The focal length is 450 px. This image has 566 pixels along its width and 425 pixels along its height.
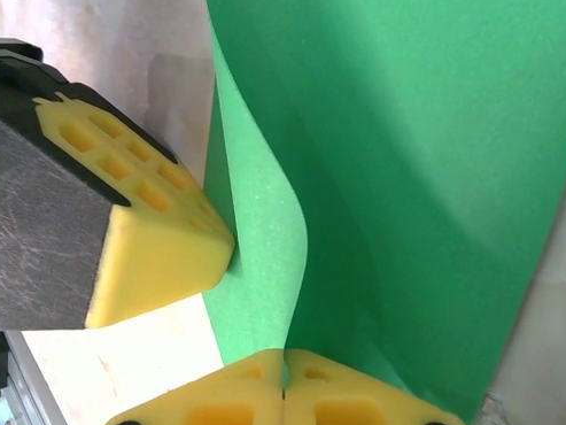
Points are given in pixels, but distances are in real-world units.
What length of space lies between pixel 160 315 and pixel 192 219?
6.9 cm

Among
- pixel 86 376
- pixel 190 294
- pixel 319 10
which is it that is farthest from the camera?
pixel 86 376

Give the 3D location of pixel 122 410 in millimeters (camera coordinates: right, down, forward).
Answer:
(-76, 94, 215)

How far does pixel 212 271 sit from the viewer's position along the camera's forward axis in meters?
0.129

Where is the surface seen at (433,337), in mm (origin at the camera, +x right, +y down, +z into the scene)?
(31, 25, 92)

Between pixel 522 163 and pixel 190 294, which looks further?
pixel 190 294

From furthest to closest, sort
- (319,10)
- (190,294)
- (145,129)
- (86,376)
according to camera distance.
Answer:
1. (86,376)
2. (145,129)
3. (190,294)
4. (319,10)

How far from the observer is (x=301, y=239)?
4.44 inches

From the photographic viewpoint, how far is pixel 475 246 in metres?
0.084

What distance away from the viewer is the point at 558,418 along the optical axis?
0.261ft

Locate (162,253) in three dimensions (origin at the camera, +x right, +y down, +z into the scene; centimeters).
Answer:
(-3.0, 1.0, 11.3)

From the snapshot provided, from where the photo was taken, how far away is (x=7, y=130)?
97mm

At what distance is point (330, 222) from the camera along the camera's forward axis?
0.106 meters

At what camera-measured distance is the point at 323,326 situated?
0.110m

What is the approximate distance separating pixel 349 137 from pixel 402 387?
56 mm

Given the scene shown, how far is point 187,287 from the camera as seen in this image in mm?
125

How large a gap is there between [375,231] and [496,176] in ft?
0.091

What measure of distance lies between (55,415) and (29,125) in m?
0.262

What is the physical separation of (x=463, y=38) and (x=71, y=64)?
0.178 meters

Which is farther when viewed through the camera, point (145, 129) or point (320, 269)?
point (145, 129)

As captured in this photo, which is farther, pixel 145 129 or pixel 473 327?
pixel 145 129

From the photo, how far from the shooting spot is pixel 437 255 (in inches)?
3.51
